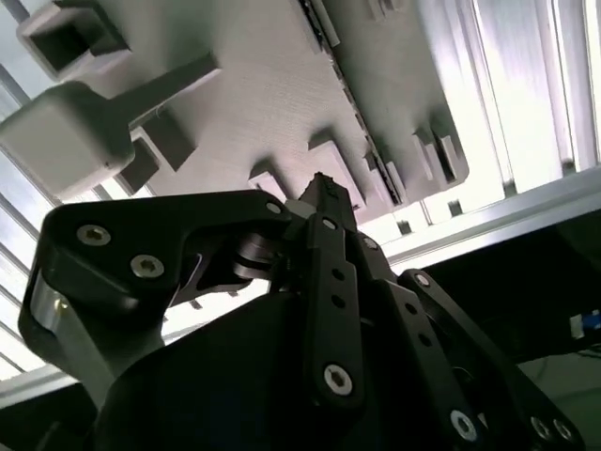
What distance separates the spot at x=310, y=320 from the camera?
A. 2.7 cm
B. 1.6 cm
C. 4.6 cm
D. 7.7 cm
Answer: D.
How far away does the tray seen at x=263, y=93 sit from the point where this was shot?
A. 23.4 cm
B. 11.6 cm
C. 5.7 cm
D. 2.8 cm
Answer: A.
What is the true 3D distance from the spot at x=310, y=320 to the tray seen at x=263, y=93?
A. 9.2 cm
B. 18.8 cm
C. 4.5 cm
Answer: B.
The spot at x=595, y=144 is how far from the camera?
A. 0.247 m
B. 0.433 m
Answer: A.
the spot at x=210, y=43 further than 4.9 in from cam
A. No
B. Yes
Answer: B.
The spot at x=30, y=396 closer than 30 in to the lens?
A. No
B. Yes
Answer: B.
